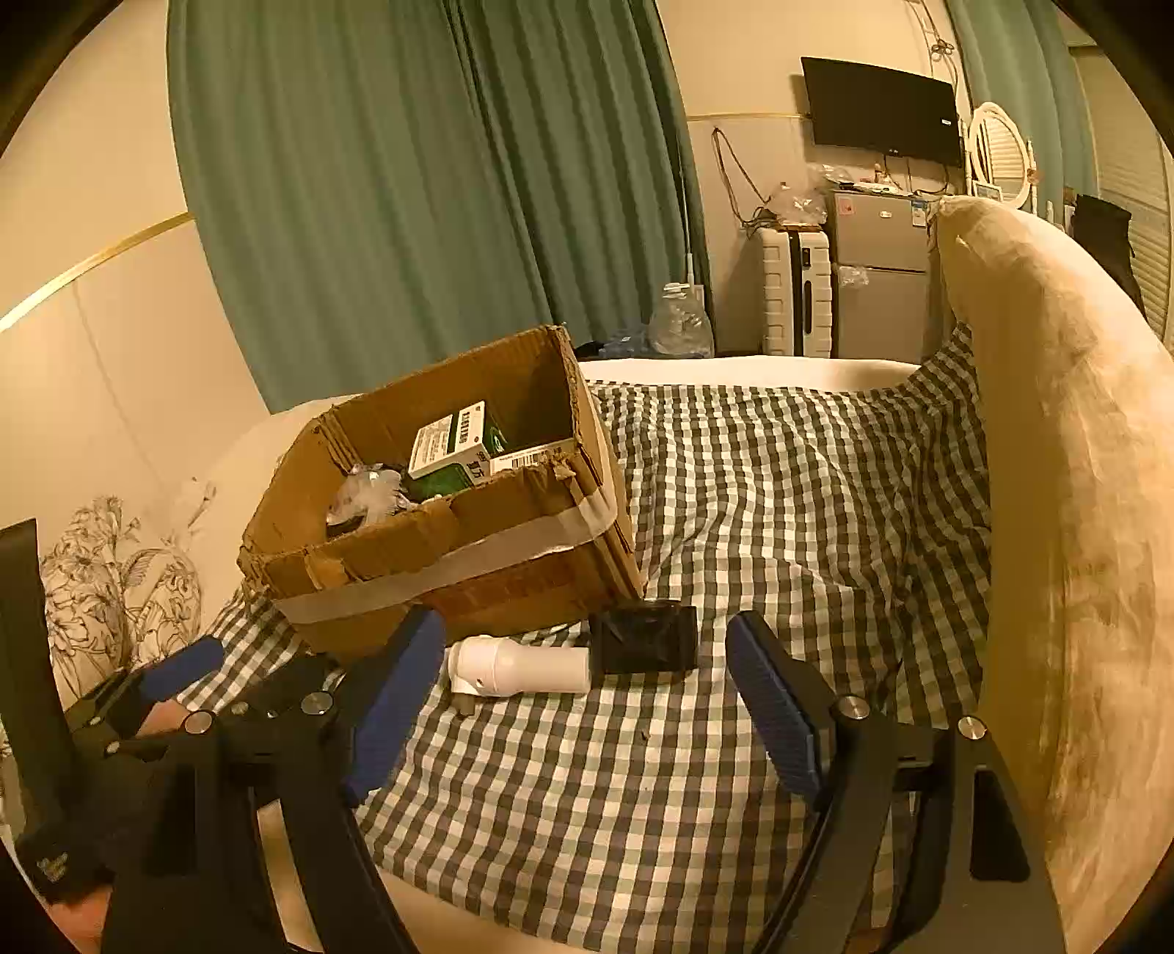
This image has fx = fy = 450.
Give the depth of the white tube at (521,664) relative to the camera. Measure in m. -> 0.291 m
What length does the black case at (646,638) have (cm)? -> 7.2 cm
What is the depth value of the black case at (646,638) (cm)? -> 28.1 cm
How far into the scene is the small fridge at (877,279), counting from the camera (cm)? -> 129.9 cm
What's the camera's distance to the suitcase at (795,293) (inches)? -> 57.0 in
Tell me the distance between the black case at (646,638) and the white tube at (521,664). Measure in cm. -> 8.7 cm
